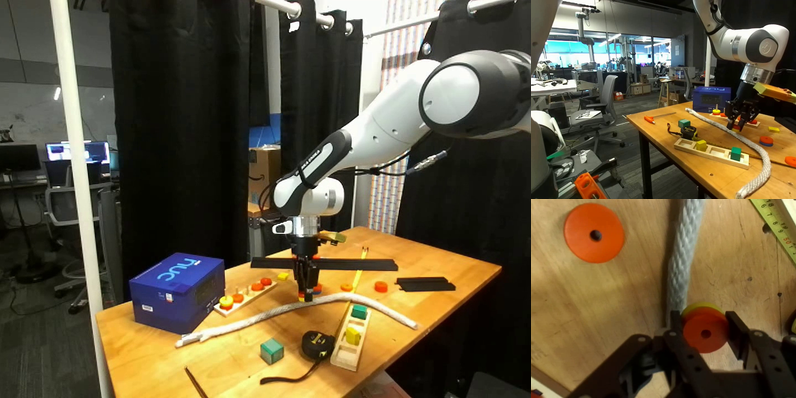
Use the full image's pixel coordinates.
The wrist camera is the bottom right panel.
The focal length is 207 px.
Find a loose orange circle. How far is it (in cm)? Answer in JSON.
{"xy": [594, 252], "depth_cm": 13.5}
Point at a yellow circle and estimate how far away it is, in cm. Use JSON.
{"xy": [702, 304], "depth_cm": 15.8}
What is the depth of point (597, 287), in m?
0.165
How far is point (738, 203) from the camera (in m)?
0.168
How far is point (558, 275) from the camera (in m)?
0.154
